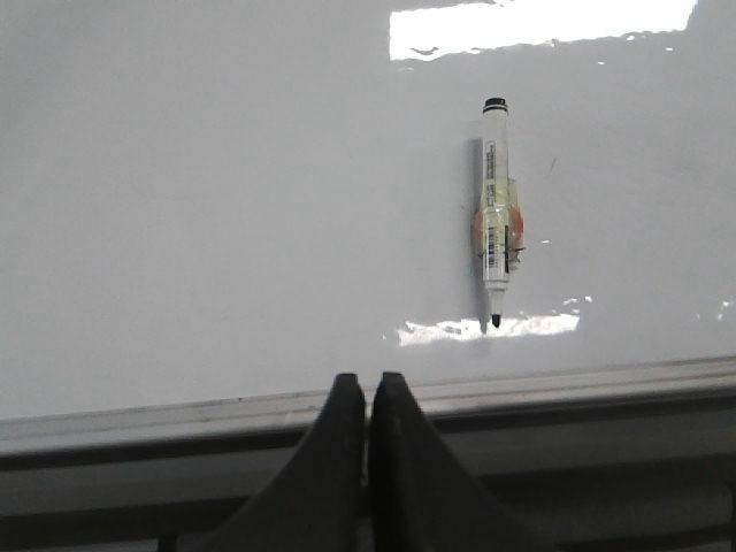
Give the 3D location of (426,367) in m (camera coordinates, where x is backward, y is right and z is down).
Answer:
(-0.332, 0.034, 0.067)

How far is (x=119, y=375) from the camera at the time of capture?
327 mm

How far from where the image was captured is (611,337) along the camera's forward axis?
0.337 metres

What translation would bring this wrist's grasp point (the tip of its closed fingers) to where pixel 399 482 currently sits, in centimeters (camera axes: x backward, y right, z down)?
(4.1, 0.5, -0.3)

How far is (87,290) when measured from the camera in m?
0.339

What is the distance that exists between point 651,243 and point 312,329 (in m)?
0.214

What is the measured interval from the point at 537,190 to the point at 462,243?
0.196 ft

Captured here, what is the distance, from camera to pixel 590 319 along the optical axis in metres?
0.340

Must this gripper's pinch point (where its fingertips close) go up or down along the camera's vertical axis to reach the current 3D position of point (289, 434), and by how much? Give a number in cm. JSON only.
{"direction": "down", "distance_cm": 7.0}

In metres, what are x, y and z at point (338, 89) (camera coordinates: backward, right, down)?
(-0.373, -0.020, -0.108)

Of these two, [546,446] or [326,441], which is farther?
[546,446]

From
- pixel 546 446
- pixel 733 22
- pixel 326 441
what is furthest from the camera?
pixel 733 22

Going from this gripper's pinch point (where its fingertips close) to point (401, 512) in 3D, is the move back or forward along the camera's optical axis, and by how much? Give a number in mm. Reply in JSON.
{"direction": "back", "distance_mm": 47}

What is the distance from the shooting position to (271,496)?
0.071 m

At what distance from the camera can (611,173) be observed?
1.187 ft

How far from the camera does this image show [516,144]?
0.366 metres

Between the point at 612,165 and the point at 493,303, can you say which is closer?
the point at 493,303

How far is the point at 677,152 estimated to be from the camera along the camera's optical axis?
36.5cm

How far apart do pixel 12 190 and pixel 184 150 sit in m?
0.107

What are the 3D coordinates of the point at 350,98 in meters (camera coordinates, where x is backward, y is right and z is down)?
(-0.372, -0.012, -0.101)

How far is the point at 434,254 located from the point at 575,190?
0.099m

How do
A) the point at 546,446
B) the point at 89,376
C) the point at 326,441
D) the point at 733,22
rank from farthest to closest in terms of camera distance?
the point at 733,22
the point at 546,446
the point at 89,376
the point at 326,441

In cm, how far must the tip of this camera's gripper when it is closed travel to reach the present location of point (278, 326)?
22.5

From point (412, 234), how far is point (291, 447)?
0.145 m

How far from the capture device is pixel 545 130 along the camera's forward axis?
1.209ft

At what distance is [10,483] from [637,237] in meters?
0.396

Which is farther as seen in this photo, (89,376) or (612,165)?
(612,165)
